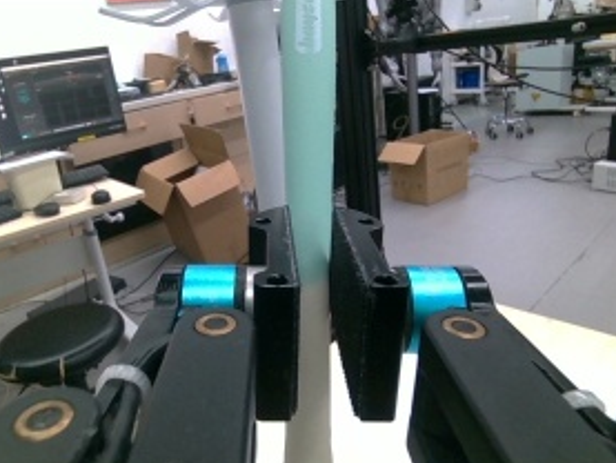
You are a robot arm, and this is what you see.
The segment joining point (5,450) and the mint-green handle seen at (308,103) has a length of 0.08 metres.
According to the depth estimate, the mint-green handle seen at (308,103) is 0.10 metres from the camera.
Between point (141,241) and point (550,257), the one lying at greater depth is point (141,241).
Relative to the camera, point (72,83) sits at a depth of 1.64 metres.
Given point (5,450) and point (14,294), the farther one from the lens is point (14,294).
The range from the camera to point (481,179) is 3.39 metres.
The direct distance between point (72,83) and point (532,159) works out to 3.25 metres.
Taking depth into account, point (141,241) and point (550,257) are 2.04 metres apart.
